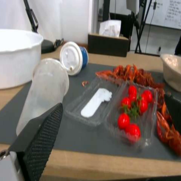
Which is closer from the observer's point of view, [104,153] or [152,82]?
[104,153]

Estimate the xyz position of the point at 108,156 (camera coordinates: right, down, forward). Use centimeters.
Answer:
(3.5, 9.6, 23.3)

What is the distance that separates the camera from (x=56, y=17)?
79.9 centimetres

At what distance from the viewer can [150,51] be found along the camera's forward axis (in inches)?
112.00

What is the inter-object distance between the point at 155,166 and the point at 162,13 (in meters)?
2.844

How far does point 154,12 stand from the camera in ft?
7.645

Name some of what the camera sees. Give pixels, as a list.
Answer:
- clear cup [45,90]

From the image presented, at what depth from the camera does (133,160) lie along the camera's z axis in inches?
9.08

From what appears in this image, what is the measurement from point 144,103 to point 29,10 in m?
0.672

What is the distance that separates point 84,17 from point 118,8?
2.105m

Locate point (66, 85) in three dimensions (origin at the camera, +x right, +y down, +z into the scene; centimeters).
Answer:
(-6.2, -1.0, 33.2)

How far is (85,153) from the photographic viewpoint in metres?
0.238

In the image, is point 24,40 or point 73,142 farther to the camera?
point 24,40

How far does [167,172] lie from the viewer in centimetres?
21.6

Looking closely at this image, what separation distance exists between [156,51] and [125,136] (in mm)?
3122

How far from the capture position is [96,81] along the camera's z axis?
44.2 centimetres

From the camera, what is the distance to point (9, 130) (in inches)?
10.79
